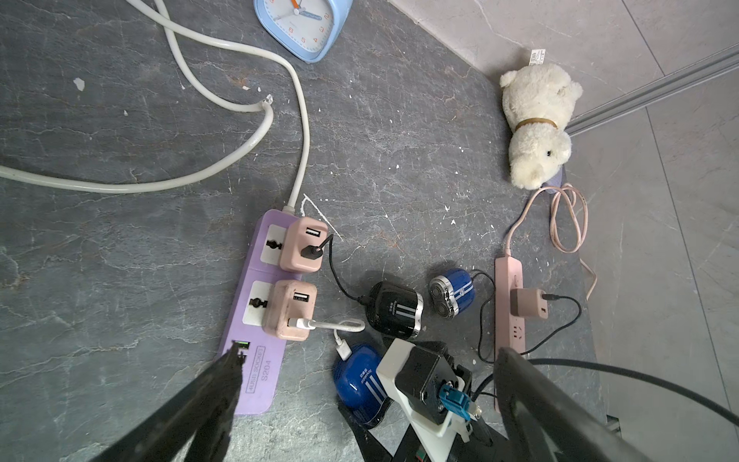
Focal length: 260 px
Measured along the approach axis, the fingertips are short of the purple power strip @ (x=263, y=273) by 12.2 centimetres.
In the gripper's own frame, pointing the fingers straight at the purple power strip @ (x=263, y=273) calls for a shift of 9.3 centimetres left and 5.4 centimetres down.
